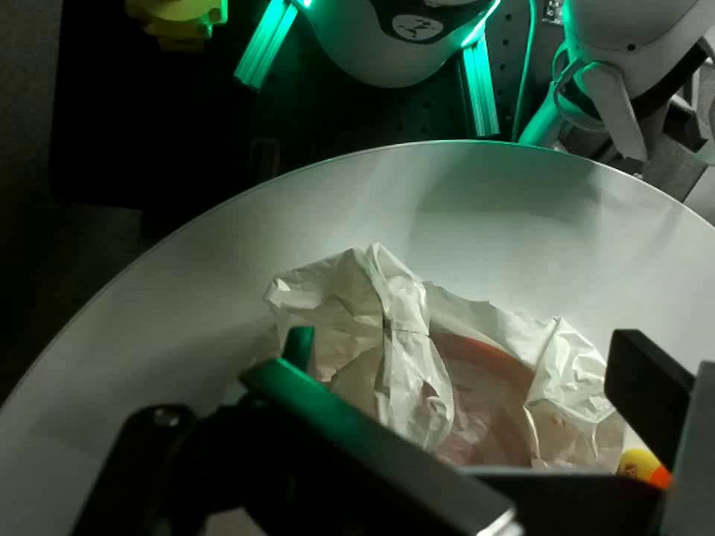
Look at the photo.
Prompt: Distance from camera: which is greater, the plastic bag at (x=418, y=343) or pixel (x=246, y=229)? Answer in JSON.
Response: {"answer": "pixel (x=246, y=229)"}

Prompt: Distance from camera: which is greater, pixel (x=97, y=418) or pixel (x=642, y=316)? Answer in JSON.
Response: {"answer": "pixel (x=642, y=316)"}

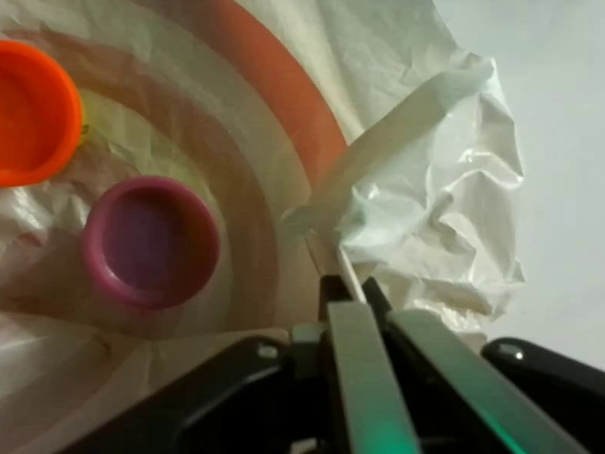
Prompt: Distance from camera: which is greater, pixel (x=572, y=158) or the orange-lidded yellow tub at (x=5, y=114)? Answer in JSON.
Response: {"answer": "pixel (x=572, y=158)"}

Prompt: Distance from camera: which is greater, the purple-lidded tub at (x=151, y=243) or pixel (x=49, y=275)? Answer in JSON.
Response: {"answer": "pixel (x=49, y=275)"}

